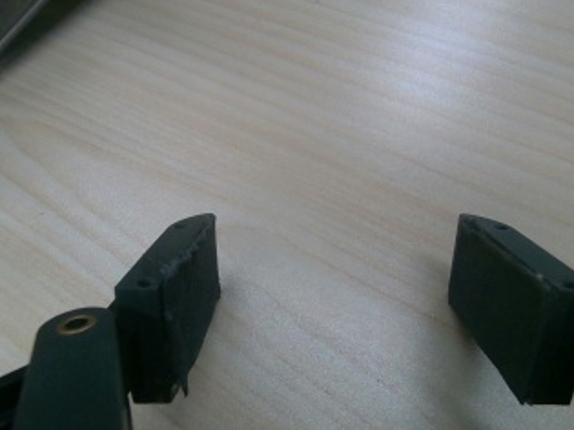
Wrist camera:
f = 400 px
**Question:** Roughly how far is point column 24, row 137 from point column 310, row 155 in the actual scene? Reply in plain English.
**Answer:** The distance from point column 24, row 137 to point column 310, row 155 is 9.9cm.

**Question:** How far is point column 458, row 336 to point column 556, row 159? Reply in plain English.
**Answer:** The segment joining point column 458, row 336 and point column 556, row 159 has a length of 7.3cm.

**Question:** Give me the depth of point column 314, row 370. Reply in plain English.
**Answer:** In camera coordinates, point column 314, row 370 has a depth of 9.7cm.

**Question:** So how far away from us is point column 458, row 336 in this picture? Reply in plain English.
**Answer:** Point column 458, row 336 sits 10.1cm from the camera.

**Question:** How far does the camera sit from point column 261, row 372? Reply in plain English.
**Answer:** Seen from the camera, point column 261, row 372 lies at a depth of 9.7cm.

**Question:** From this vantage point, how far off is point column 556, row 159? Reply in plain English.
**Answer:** Judging by eye, point column 556, row 159 is 12.8cm from the camera.

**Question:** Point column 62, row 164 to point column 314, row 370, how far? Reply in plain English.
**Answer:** Going straight from point column 62, row 164 to point column 314, row 370 covers 10.4cm.

